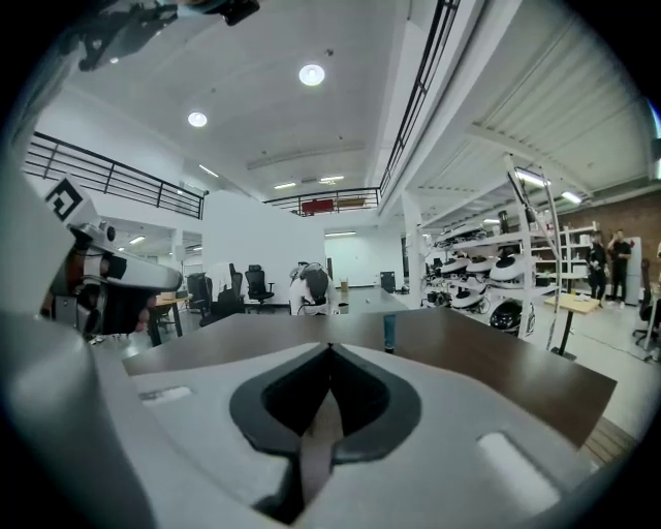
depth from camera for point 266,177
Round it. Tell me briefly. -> It's roughly 23 feet from the lens.
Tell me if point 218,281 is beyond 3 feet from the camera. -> yes
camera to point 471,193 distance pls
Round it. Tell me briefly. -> 9 feet or so.
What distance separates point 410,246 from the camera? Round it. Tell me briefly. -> 9 feet.
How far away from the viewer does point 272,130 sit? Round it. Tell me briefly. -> 14 feet or so.
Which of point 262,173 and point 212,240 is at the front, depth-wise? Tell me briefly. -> Point 212,240 is in front.
